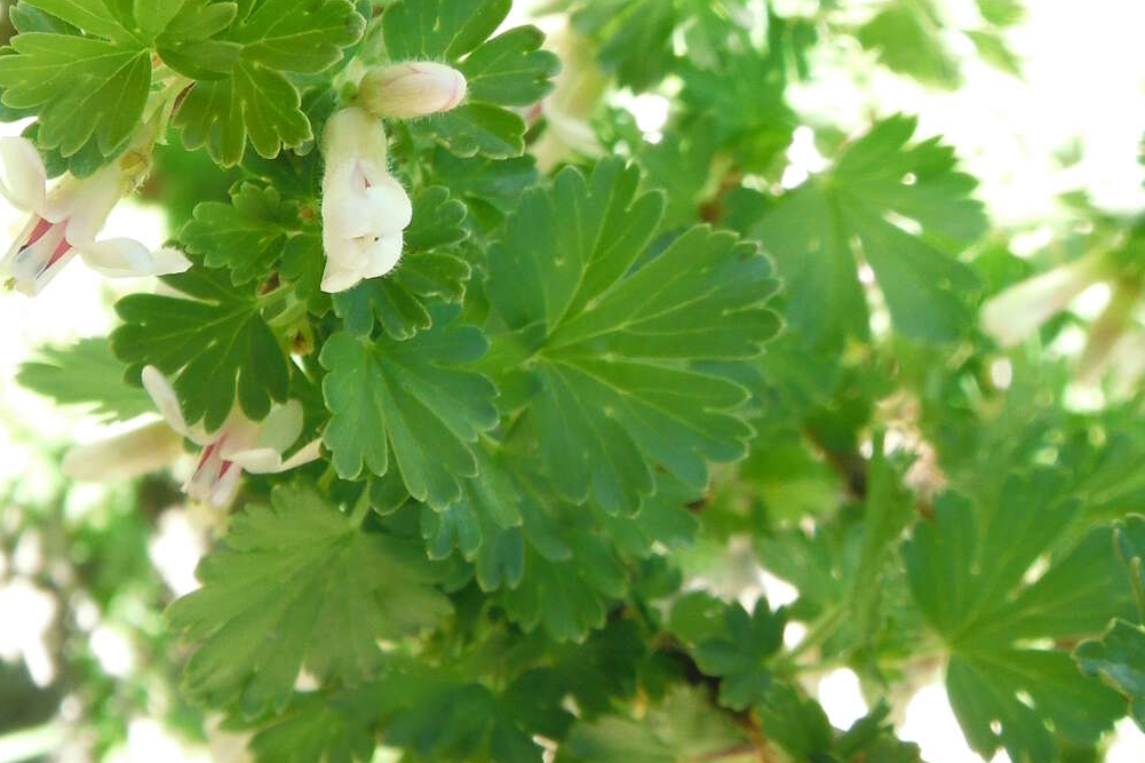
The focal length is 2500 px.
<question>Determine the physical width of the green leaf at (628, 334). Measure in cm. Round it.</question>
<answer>2</answer>
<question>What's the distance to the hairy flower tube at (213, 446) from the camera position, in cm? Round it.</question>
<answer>14</answer>
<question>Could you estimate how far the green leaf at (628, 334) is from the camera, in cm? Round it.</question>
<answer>15</answer>
